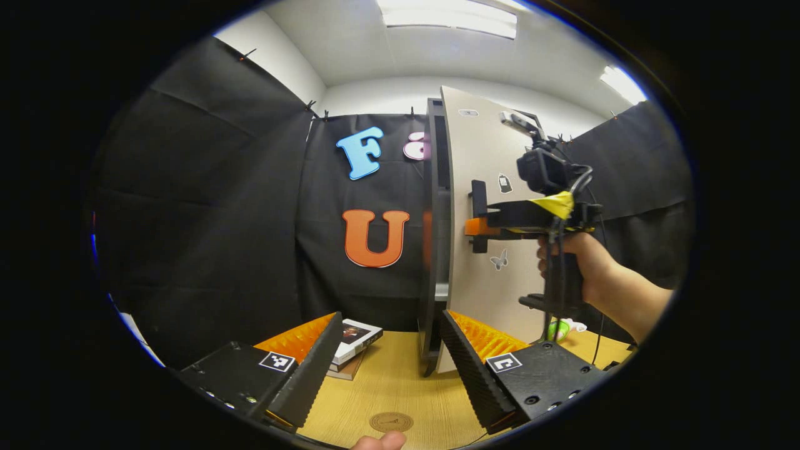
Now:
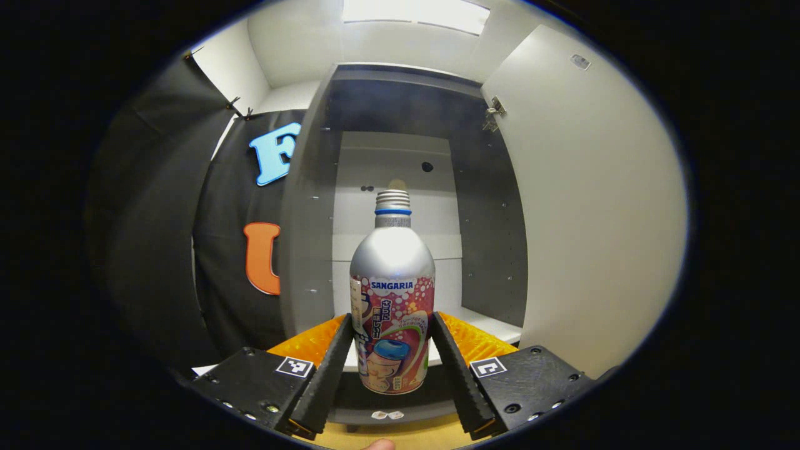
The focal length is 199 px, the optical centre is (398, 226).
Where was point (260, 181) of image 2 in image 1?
[352, 176]
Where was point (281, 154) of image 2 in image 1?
[368, 153]
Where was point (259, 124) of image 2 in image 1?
[340, 125]
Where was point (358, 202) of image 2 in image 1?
hidden
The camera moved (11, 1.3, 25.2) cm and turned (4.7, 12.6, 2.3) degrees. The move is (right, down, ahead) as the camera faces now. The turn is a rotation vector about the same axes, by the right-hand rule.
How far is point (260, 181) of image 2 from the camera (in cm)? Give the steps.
In image 1: (352, 176)
Lens distortion: too large to triangulate
Estimated depth ≈ 63.3 cm
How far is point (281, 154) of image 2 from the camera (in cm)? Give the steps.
In image 1: (368, 153)
Lens distortion: too large to triangulate
Estimated depth ≈ 68.9 cm
